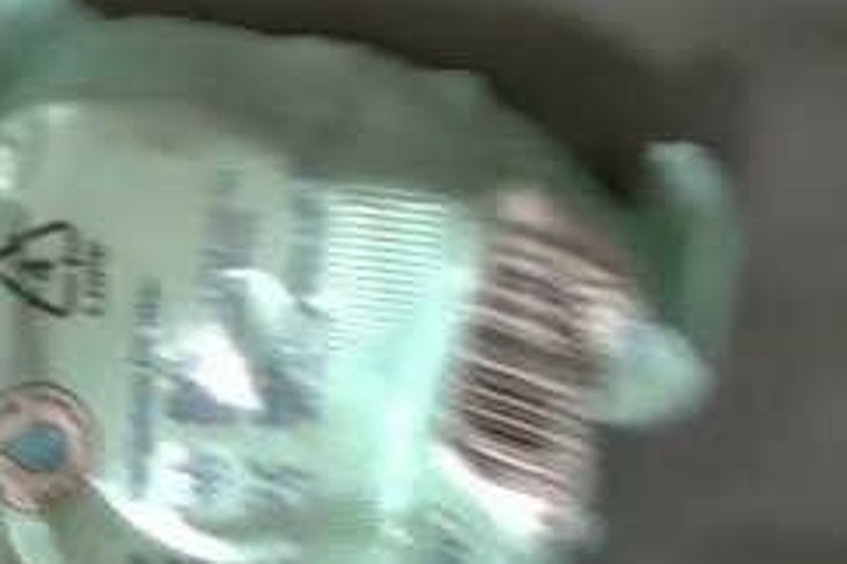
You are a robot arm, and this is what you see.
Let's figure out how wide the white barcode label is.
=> 0.012 m
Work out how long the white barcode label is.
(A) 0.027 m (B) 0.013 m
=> (A)
